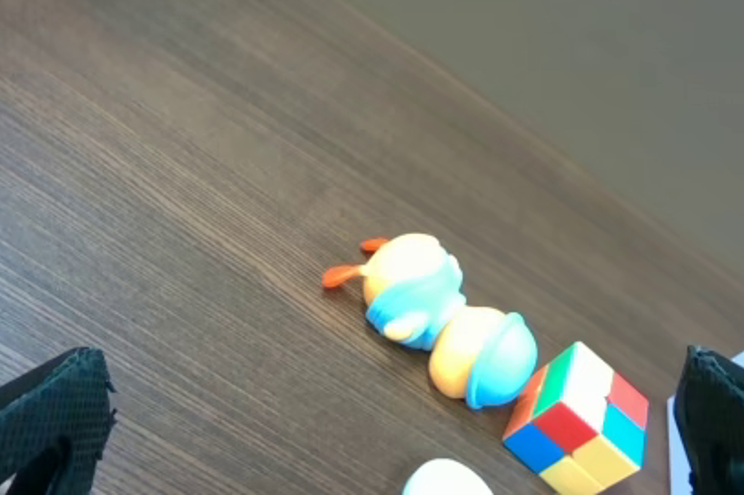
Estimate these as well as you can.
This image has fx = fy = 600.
<question>Suppose the image is a map with north at the top. Is the colour cube at x=582, y=417 north of the blue-yellow duck toy at x=439, y=316?</question>
<answer>no</answer>
<question>To avoid crossing, the arm entering from the image's left edge should take which object, the blue-yellow duck toy at x=439, y=316 or the colour cube at x=582, y=417?</question>
<answer>the blue-yellow duck toy</answer>
<question>Is a rightward sweep from the image centre the one that risks meeting the colour cube at x=582, y=417?</question>
<answer>yes</answer>
